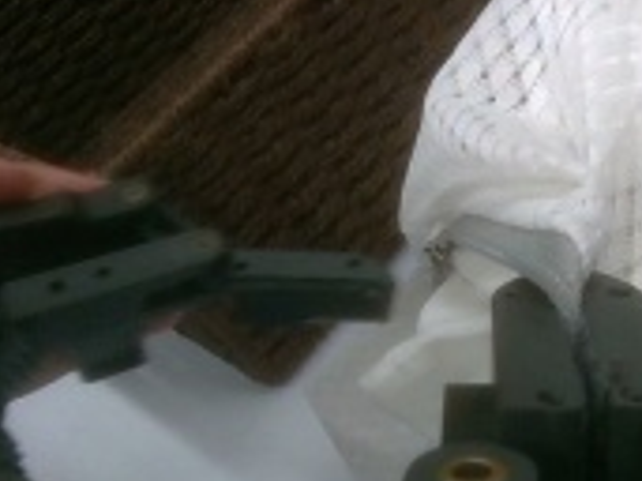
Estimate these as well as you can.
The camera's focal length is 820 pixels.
Prompt: Please tell me the depth of the zip at pixel (501, 246) as seen from the camera. Use mm.
Response: 112 mm

Prompt: What's the depth of the point at (152, 283) in this frame (mm)?
Response: 196 mm

Prompt: How far from the zip at pixel (501, 246) is the point at (9, 204) (mm)?
Response: 138 mm

